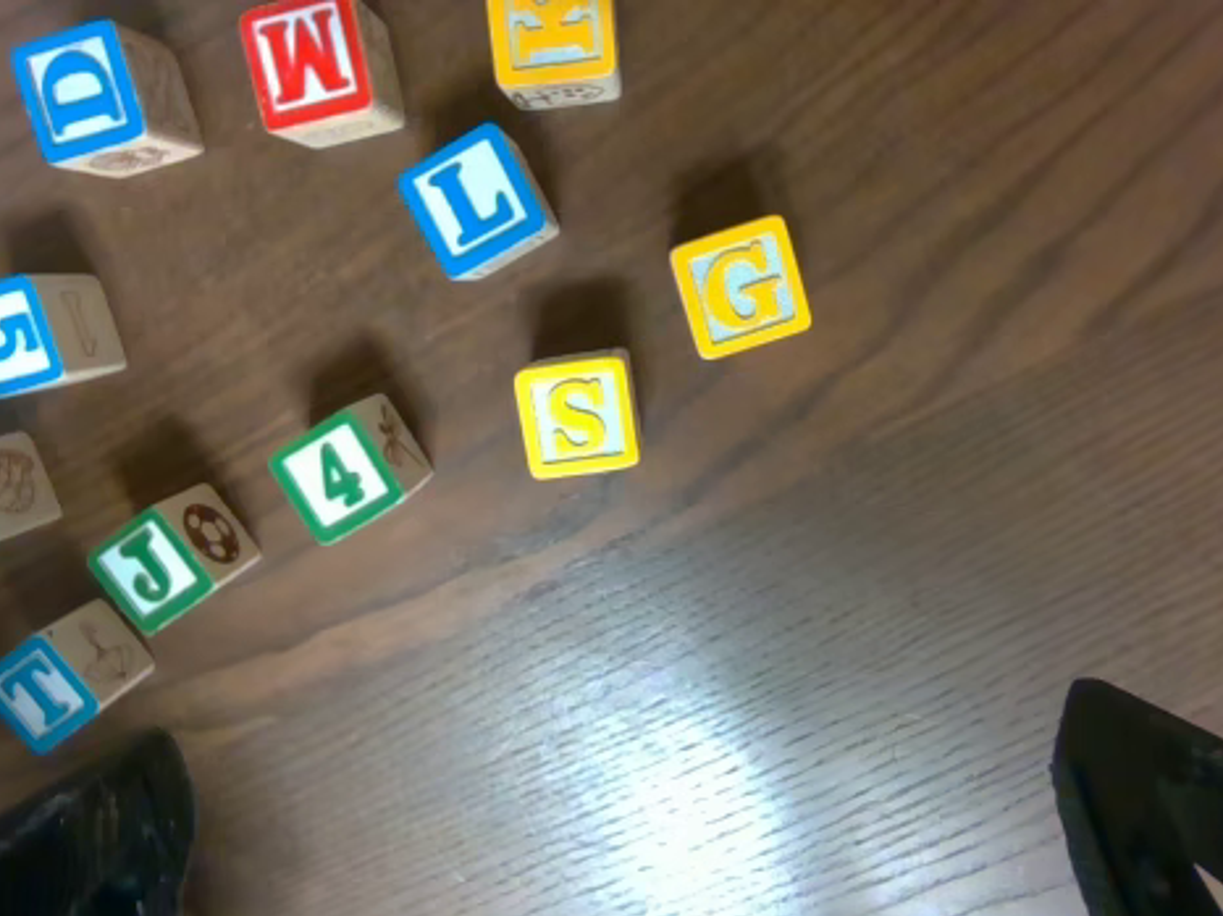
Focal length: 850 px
If x runs from the photo's left edge rightward, is the yellow cube seen at column 736, row 266's x minus the red-lettered cube seen at column 331, row 116's x negative?
1: no
2: yes
Answer: 1
With x increasing to the right across the image, is the x-coordinate of the yellow cube seen at column 736, row 266 greater than that of the red-lettered cube seen at column 331, row 116?
1: no
2: yes
Answer: 2
